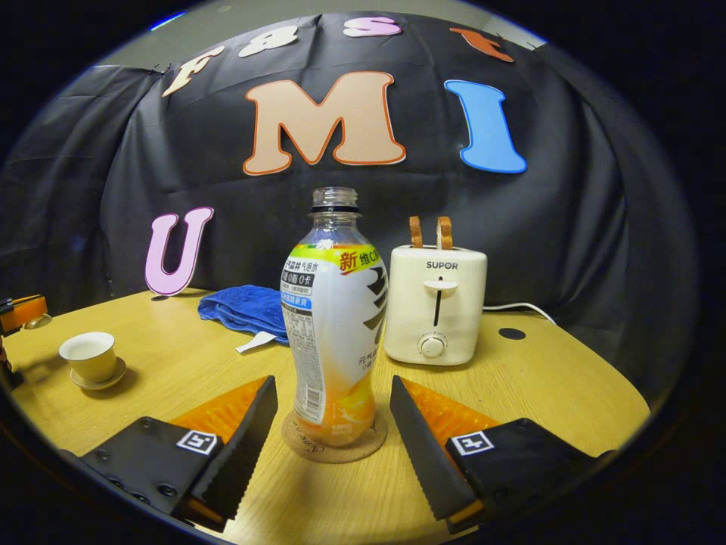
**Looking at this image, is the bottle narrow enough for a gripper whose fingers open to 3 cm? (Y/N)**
N

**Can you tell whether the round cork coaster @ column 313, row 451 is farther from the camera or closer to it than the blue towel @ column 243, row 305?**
closer

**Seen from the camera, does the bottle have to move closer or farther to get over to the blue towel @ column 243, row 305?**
farther

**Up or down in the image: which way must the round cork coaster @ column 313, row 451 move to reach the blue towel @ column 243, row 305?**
up

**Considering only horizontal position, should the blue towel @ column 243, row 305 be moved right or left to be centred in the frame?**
right

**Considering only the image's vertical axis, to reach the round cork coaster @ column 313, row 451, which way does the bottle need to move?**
down

